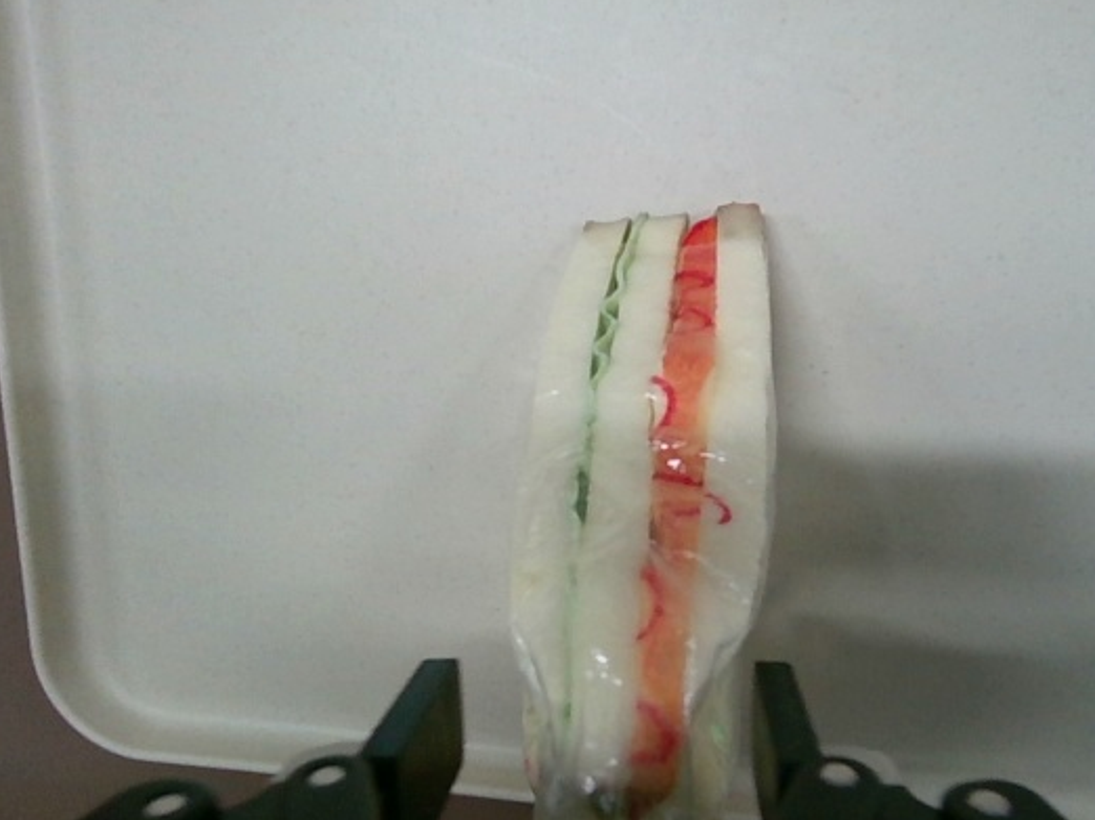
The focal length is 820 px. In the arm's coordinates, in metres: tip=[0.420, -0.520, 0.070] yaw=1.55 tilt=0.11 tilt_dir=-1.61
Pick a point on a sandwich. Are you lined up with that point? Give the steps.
Sandwich: at (649, 550)
Spot straight below the gripper: (610, 694)
Offset right in the picture ≈ 0.009 m
Offset up in the picture ≈ 0.032 m
Picture right, in the arm's axes = (cos(yaw), sin(yaw)) = (cos(1.55), sin(1.55)) = (0.021, 1.000)
Picture up, in the arm's axes = (-sin(yaw), cos(yaw)) = (-1.000, 0.021)
Move = offset right × picture right + offset up × picture up = 0.009 × (0.021, 1.000) + 0.032 × (-1.000, 0.021) = (-0.032, 0.010) m
Target = tip + move = (0.420, -0.520) + (-0.032, 0.010) = (0.388, -0.510) m
Distance to move = √((-0.032)² + 0.010²) = 0.034 m
Lined up (within 0.02 m)? 0.034 ≥ 0.02, so no
